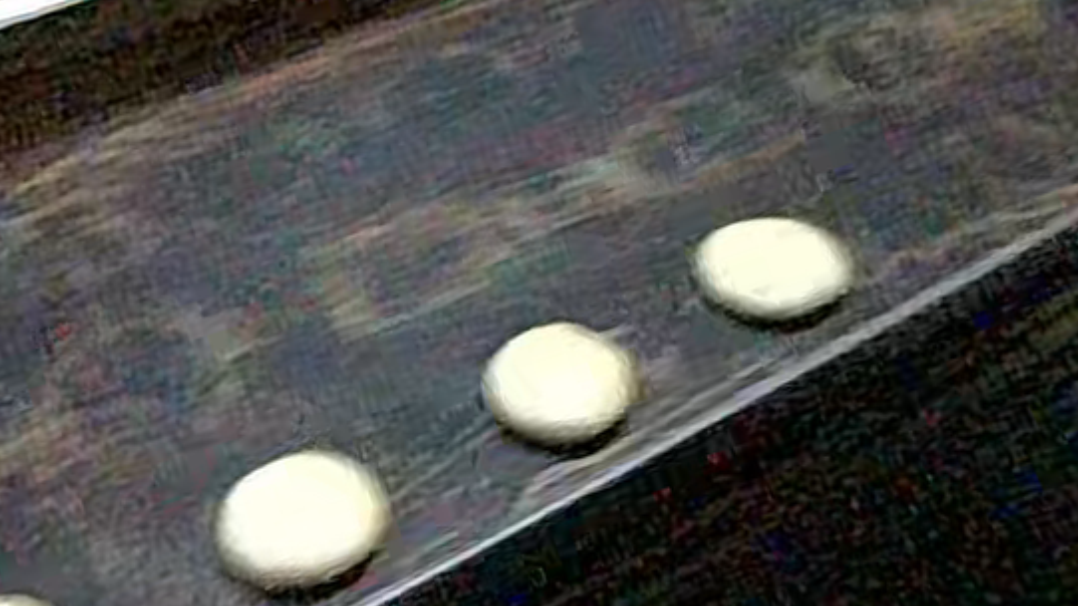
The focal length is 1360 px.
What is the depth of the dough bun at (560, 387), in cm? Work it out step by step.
Opposite edges: (481, 389), (639, 389)
Physical size ≈ 6.6 cm
Size in pixels = 639 − 481 = 158 px
Distance from the camera = focal length × physical size / size in pixels = 1360 × 6.6 / 158 = 56.8 cm
